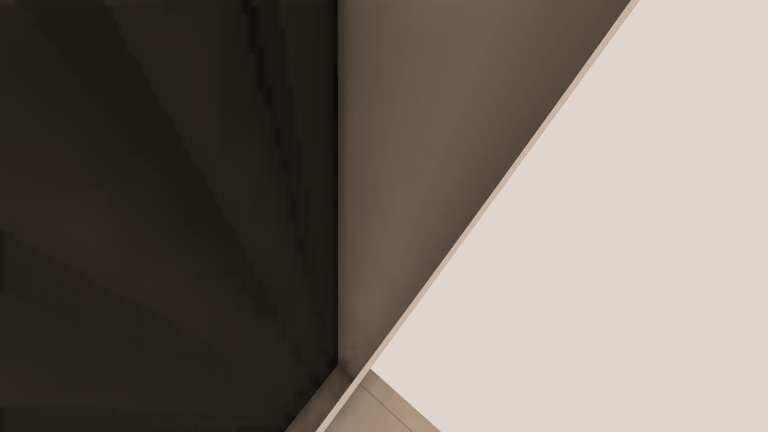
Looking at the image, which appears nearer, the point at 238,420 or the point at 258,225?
the point at 258,225

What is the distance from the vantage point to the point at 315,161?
0.518 feet

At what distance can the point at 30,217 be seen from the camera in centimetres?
7.2

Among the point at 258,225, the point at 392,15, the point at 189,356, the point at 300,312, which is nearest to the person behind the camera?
the point at 392,15

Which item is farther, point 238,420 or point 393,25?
point 238,420

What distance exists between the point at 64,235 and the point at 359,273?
21.1cm

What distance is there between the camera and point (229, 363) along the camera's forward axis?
0.741ft

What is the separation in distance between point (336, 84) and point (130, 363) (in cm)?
14.6

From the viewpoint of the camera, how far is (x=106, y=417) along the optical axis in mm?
143

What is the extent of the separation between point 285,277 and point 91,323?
11.5 centimetres

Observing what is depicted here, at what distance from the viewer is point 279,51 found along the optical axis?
101mm

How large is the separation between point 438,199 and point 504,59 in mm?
67

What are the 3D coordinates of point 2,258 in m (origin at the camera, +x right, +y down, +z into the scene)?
(-0.087, 0.010, 0.073)

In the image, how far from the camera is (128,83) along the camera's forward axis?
0.072 m

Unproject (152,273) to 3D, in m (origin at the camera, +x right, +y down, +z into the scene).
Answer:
(-0.083, 0.021, 0.114)

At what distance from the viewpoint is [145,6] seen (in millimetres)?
67

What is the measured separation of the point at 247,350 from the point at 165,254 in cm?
15.6

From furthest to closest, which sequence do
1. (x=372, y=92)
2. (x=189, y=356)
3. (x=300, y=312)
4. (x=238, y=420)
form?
(x=238, y=420)
(x=300, y=312)
(x=189, y=356)
(x=372, y=92)

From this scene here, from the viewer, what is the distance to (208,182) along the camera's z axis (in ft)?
0.359

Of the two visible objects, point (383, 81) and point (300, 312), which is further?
point (300, 312)

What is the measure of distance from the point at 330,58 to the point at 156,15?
0.206 feet

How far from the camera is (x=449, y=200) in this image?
139mm

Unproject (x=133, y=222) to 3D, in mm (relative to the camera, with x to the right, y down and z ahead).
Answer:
(-75, 2, 95)
